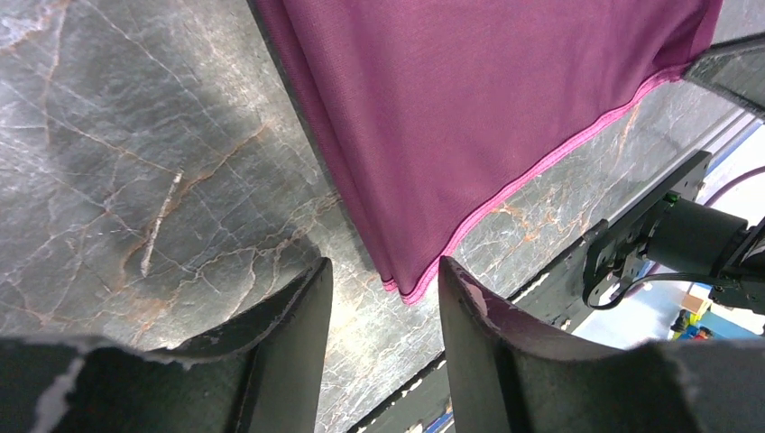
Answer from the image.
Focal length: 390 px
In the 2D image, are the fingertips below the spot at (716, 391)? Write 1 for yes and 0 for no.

0.

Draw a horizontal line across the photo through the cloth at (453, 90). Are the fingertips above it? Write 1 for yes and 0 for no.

0.

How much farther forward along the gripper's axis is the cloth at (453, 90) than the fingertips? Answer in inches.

2.2 inches.

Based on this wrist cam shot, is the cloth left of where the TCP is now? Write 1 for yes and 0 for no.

0

